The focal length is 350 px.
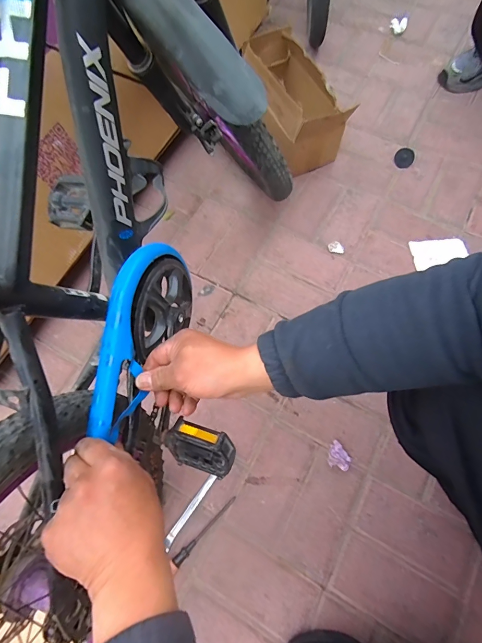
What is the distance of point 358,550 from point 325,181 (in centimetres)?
82.3

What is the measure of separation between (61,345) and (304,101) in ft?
2.868

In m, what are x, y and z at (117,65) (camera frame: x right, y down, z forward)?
(-0.177, -0.366, 0.498)

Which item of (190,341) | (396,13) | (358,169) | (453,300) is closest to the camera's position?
(453,300)

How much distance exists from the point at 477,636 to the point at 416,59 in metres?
1.363

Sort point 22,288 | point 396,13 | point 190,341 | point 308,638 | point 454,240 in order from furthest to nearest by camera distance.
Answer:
point 396,13 → point 454,240 → point 308,638 → point 190,341 → point 22,288

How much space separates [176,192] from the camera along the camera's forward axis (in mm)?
864

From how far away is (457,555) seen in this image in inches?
23.33

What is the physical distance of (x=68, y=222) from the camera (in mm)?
530

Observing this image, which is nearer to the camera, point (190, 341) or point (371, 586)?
point (190, 341)

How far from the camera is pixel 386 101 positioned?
1018mm

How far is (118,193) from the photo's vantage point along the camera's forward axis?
0.395 m

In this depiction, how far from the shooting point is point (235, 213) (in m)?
0.847

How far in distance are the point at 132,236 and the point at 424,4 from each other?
1.335 metres

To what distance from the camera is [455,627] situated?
55.2 cm

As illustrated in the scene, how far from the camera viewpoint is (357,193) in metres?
0.882

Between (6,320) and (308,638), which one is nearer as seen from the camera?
(6,320)

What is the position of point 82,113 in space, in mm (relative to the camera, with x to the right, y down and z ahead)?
(-158, -206, 345)

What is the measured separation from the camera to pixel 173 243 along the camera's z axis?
81.3 centimetres

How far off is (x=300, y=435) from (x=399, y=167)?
70.0cm

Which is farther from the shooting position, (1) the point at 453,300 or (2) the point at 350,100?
(2) the point at 350,100

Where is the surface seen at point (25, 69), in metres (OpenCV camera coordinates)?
(-0.168, -0.196, 0.271)

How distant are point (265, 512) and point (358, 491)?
175 millimetres
